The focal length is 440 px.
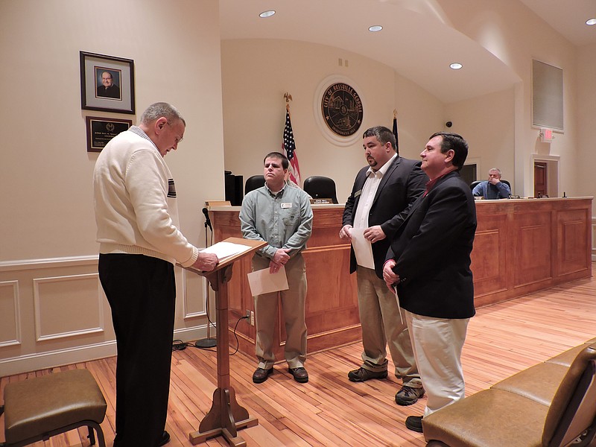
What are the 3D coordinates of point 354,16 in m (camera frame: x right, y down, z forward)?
(0.83, -3.05, 6.48)

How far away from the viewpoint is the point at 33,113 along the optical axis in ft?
10.9

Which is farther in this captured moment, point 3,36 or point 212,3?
point 212,3

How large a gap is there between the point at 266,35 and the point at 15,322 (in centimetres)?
531

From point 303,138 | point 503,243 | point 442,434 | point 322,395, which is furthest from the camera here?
point 303,138

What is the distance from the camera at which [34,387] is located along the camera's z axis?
2.05 m

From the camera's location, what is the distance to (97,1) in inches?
139

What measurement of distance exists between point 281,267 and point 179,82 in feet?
6.76

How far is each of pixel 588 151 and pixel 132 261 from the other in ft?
33.9

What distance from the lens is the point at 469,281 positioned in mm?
2035

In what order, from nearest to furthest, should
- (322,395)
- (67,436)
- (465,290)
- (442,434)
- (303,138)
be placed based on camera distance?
(442,434) < (465,290) < (67,436) < (322,395) < (303,138)

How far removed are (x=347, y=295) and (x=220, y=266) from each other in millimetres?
1863

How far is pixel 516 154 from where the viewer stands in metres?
8.45

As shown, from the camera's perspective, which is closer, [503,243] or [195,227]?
[195,227]

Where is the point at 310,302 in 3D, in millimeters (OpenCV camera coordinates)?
(98, 632, 3492)

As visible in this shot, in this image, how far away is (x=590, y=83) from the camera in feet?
30.4

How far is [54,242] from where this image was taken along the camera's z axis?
11.2 feet

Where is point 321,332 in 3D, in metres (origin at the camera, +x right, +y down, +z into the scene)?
(0.19, 0.89, 3.59)

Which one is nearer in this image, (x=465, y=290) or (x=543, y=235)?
(x=465, y=290)

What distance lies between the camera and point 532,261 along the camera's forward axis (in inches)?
222

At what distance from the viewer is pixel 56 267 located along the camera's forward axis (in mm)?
3404

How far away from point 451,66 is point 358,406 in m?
7.18

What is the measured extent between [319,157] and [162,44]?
13.6ft
